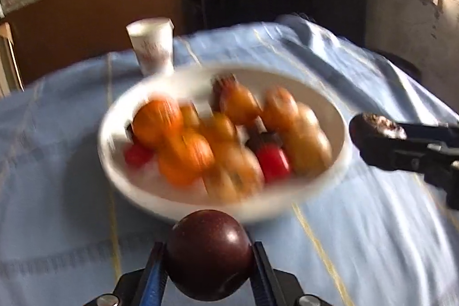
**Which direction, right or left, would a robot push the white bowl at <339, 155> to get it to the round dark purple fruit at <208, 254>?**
left

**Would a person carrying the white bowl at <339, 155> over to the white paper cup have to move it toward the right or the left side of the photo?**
left

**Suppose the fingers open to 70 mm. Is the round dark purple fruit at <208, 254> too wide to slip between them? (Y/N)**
N

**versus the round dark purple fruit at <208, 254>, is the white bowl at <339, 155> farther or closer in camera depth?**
farther

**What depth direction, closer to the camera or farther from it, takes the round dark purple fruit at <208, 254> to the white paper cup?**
farther

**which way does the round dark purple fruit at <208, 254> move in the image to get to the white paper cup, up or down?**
up

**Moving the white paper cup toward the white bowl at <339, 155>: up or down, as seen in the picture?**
down

